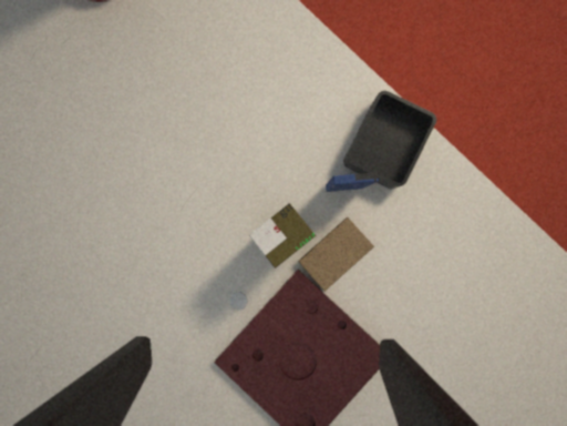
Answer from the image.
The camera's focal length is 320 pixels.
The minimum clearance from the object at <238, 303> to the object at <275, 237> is 5.3 centimeters.
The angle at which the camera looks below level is 88 deg.
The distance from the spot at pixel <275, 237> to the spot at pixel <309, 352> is 15.0 centimeters.
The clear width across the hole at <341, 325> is 1.0 centimeters.
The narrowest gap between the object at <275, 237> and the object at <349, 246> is 1.4 centimeters.
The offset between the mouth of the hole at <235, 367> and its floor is 0.6 centimeters.
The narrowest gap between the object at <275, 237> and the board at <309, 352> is 2.1 centimeters.
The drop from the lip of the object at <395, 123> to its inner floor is 2.0 centimeters.
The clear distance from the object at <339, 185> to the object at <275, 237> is 4.1 centimeters.
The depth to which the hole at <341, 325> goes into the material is 0.6 centimeters.
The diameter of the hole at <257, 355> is 1.2 centimeters.
